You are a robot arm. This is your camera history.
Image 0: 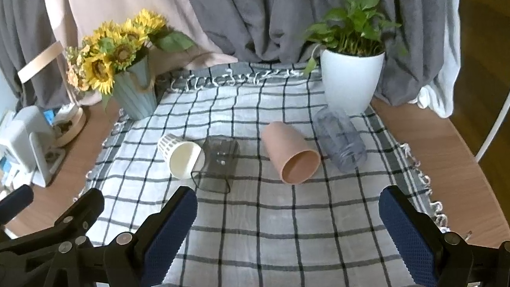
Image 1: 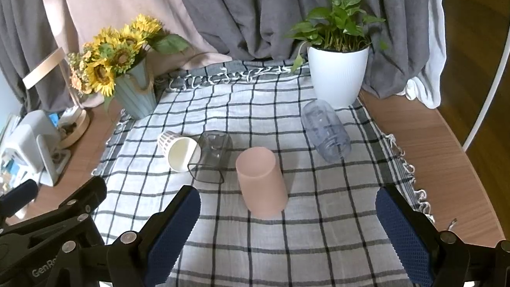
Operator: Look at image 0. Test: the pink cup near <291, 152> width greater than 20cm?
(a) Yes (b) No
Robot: b
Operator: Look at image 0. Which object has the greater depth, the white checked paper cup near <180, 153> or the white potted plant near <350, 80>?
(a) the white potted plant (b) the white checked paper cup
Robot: a
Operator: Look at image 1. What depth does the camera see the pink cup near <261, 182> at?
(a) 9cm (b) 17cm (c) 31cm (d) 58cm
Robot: c
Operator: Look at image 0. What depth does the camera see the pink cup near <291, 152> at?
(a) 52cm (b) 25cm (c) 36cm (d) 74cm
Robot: c
